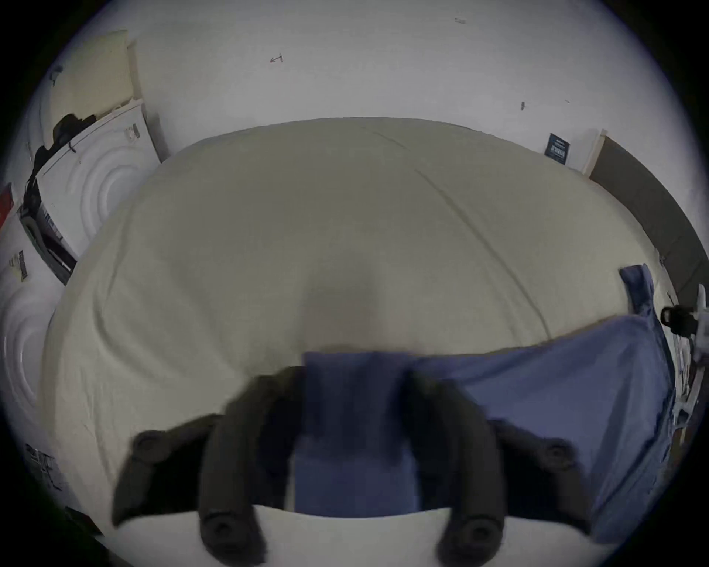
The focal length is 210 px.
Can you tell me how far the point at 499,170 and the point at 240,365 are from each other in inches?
19.03

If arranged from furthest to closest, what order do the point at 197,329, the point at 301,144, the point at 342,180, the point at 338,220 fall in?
the point at 301,144 > the point at 342,180 > the point at 338,220 > the point at 197,329

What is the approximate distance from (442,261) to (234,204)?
0.800 ft

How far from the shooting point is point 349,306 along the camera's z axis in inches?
5.50

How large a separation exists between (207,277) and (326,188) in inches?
6.36

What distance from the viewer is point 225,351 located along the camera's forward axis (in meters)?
0.120

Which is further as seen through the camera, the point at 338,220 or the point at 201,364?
the point at 338,220

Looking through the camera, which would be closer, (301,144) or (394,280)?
(394,280)

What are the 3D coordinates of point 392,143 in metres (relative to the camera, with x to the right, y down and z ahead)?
(0.073, -0.278, 0.348)

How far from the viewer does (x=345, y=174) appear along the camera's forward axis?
0.252 metres

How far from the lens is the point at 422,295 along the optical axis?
14.4cm

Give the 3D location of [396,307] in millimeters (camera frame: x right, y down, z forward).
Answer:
(27, 15, 139)

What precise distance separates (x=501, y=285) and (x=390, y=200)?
0.140 meters

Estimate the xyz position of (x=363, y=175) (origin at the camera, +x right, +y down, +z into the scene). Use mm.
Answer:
(10, -142, 249)

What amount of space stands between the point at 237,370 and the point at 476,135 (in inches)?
33.53

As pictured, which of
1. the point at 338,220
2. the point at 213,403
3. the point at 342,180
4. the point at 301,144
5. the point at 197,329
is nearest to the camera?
the point at 213,403

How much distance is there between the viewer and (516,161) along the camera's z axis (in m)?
0.376

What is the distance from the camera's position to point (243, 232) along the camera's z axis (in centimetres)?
18.7

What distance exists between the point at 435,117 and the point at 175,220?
0.870 metres

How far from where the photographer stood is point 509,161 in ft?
1.181

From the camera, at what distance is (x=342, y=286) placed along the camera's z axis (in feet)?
0.488

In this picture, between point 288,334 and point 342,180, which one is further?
point 342,180

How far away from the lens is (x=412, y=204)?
209 millimetres
